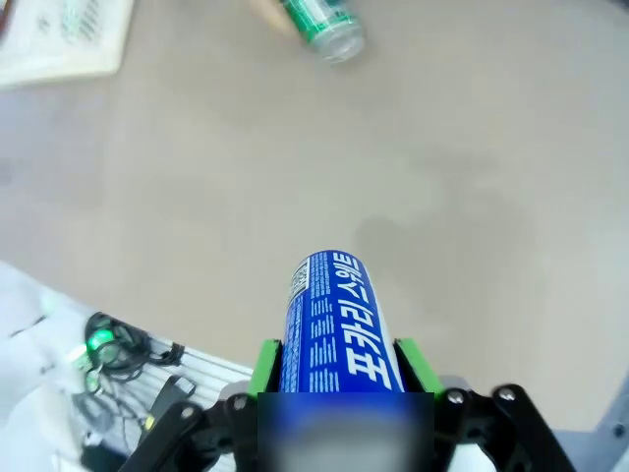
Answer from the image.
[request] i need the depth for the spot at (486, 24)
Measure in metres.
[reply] 0.301m
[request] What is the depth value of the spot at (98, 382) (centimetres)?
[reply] 57.5cm
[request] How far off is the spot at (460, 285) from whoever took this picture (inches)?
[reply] 14.4in
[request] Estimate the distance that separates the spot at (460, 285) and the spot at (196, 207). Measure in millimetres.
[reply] 316mm
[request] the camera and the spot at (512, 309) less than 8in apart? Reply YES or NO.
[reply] NO
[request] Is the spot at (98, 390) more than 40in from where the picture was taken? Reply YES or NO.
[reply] NO
